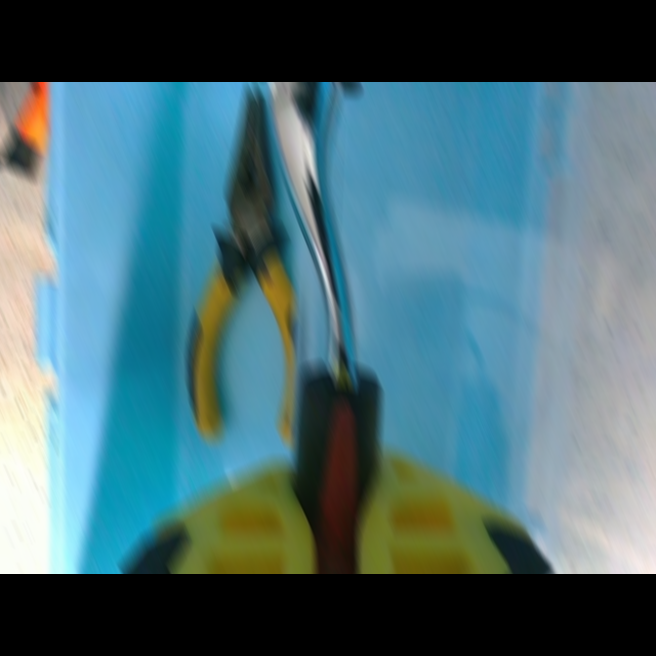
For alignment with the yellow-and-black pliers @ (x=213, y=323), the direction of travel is left.
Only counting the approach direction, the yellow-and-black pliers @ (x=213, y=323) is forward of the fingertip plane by 10.2 cm.
